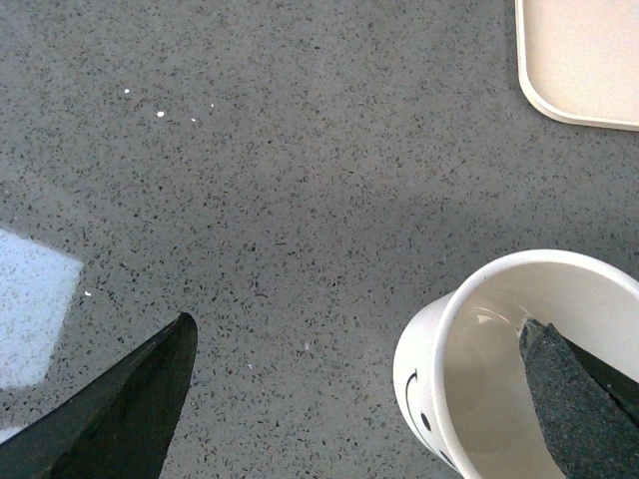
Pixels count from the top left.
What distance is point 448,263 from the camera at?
about 22.7 centimeters
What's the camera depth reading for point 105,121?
about 24.8 centimeters
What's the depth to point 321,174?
about 24.2 centimeters
